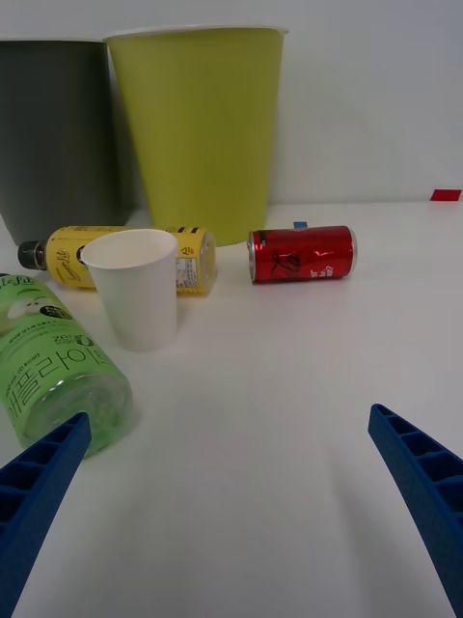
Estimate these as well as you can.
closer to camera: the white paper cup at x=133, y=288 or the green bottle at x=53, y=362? The green bottle.
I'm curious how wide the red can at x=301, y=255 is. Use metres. Around 0.055 m.
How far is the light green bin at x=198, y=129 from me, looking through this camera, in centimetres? Around 40.4 cm.
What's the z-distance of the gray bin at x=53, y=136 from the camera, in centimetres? Around 42.3 cm.
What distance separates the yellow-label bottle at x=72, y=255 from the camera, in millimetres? Around 368 mm.
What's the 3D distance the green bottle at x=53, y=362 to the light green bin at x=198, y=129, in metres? Around 0.306 m.
